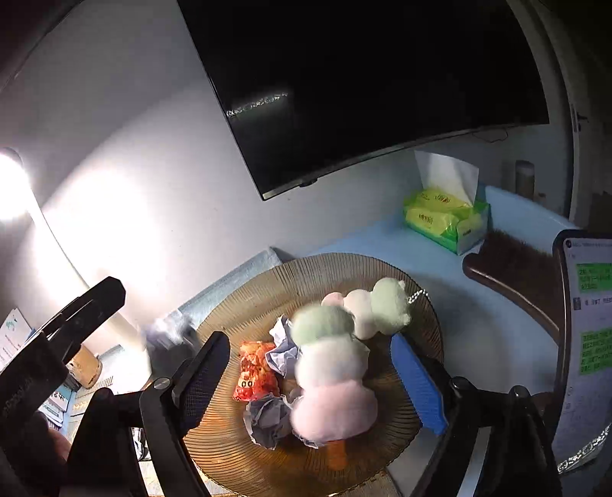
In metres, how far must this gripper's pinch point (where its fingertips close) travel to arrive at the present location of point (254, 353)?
0.164

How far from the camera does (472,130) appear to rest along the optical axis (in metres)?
0.294

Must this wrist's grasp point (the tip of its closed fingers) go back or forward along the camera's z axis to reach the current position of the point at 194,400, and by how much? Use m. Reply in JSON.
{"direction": "back", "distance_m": 0.062}

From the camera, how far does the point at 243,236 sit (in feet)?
1.340

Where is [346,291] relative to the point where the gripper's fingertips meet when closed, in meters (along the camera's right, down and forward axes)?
(0.042, -0.012, 0.139)

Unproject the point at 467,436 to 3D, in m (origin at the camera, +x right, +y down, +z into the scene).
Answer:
(0.043, 0.046, 0.041)

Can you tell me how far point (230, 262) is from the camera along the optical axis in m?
0.425

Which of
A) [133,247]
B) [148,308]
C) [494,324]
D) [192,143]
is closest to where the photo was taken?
[494,324]

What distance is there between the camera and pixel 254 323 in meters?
0.311

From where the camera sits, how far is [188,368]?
7.5 cm

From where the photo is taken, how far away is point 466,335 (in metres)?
0.217

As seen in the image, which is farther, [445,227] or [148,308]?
[148,308]

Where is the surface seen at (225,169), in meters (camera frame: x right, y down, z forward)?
(-0.136, -0.166, 0.344)

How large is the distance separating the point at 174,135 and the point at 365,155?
29.9 centimetres

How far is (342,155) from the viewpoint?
279 mm

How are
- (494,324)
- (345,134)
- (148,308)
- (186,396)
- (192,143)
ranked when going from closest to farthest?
(186,396), (494,324), (345,134), (192,143), (148,308)

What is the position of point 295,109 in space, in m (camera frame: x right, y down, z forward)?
(-0.016, -0.193, 0.234)

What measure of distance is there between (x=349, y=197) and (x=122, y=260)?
459mm

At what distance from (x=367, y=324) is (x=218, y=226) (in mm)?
303

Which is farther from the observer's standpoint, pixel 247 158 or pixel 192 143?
pixel 192 143

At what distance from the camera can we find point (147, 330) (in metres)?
0.414

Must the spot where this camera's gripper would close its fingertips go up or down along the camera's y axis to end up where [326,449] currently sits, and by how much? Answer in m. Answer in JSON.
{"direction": "down", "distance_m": 0.128}

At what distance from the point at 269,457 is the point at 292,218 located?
37.1 cm

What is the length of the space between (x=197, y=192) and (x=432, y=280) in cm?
39.2

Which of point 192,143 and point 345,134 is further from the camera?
point 192,143

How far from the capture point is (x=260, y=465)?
172mm

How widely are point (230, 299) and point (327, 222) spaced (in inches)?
9.35
